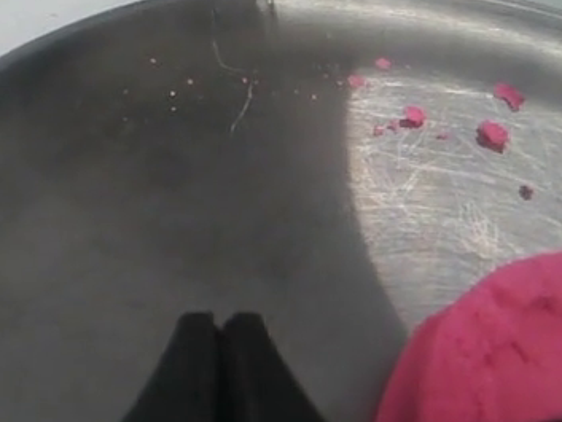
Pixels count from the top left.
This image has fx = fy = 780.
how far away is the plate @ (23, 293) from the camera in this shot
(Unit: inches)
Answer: roughly 6.1 inches
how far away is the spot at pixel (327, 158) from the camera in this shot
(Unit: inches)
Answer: roughly 7.5 inches
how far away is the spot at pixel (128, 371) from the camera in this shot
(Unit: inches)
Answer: roughly 5.9 inches
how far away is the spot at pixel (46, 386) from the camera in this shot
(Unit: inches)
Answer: roughly 5.7 inches
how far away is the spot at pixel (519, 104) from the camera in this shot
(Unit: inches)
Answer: roughly 8.2 inches
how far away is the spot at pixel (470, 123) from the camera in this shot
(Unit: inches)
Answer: roughly 8.0 inches
